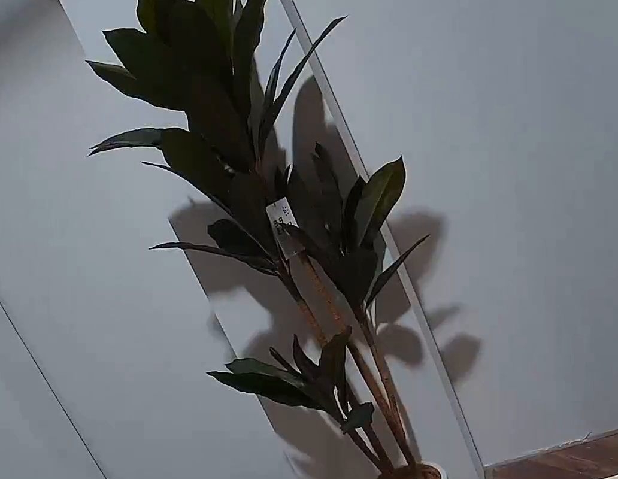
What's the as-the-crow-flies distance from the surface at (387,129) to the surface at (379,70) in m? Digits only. 0.15
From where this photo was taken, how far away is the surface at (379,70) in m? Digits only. 1.56
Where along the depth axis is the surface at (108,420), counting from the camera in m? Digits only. 1.93
